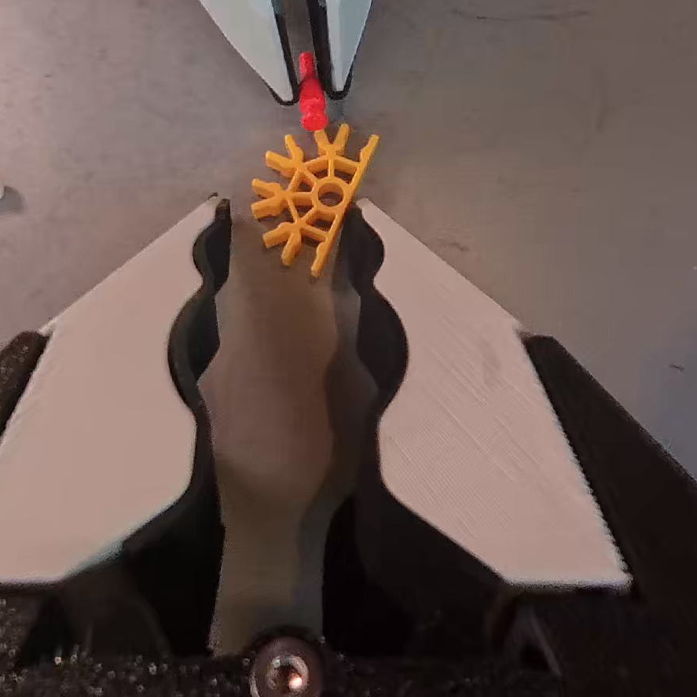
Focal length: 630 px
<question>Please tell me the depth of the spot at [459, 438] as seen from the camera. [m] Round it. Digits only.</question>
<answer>0.08</answer>
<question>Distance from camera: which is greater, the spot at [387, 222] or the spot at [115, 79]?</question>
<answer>spot at [115, 79]</answer>
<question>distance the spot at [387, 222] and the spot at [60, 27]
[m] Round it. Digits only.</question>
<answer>0.11</answer>
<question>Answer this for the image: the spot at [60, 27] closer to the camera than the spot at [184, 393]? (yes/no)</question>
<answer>no</answer>
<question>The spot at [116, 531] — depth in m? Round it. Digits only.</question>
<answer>0.07</answer>
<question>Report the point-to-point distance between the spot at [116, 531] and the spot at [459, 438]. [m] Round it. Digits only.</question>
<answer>0.04</answer>
